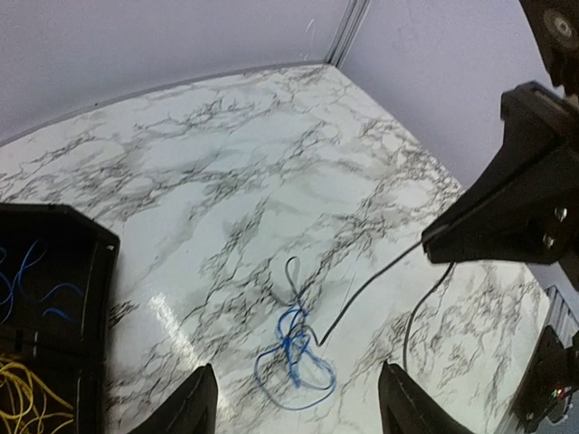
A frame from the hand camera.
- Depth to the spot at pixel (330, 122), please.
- 50.5 cm
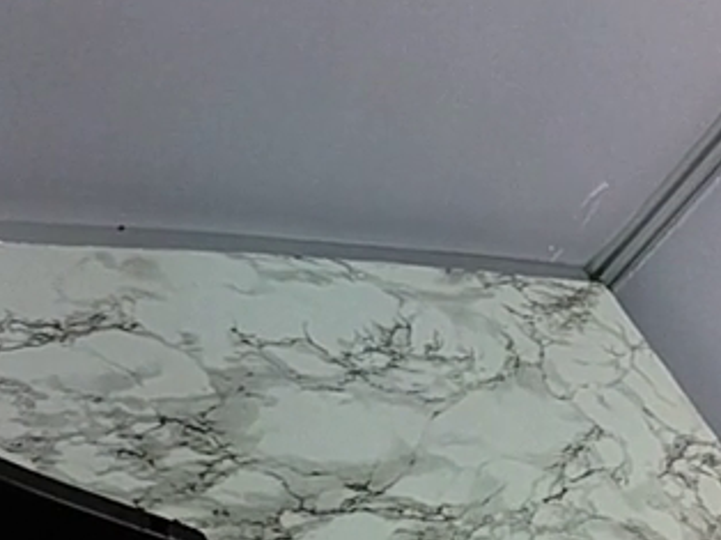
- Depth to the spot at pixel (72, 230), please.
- 47.6 cm
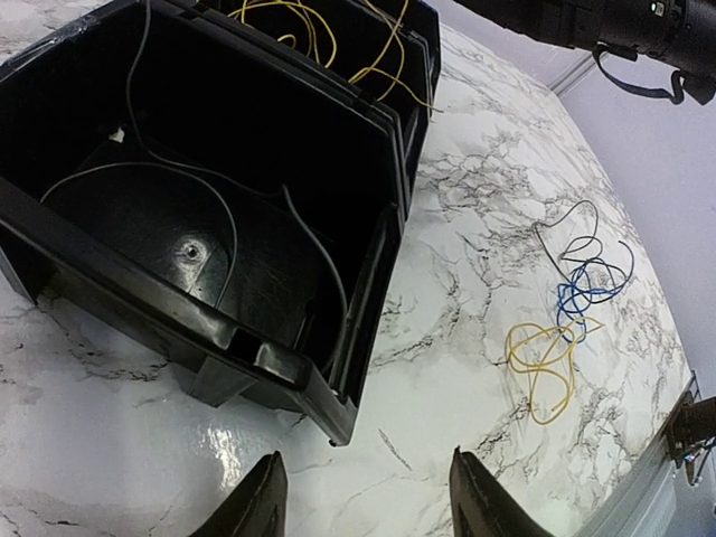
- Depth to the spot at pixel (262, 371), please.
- 8.6 cm
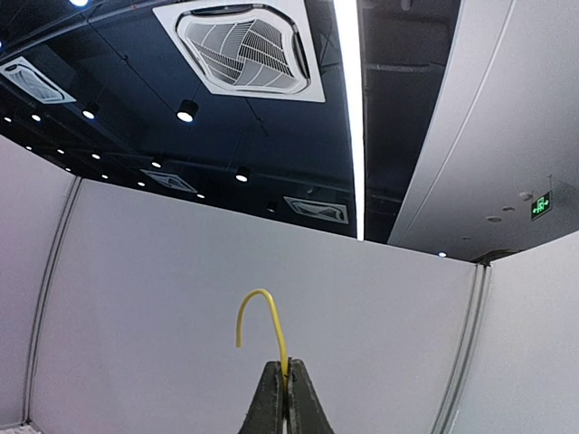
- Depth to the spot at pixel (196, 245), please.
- 75.8 cm
